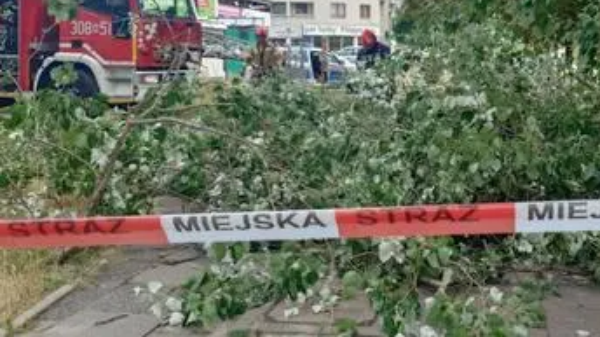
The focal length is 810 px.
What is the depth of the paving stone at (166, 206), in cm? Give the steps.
Endpoints: (152, 205), (185, 204)
True size ≈ 24.4 cm
Size in pixels = sqrt((185 - 152)^2 + (205 - 204)^2) = 33 px
Distance = focal length * true size / size in pixels = 810 * 24.4 / 33 = 598.9 cm
